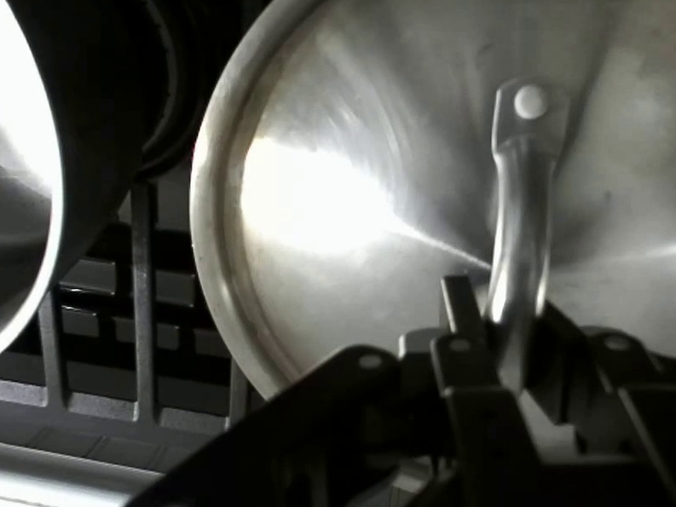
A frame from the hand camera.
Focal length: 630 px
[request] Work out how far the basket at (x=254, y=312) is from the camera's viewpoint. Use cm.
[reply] no basket in this image
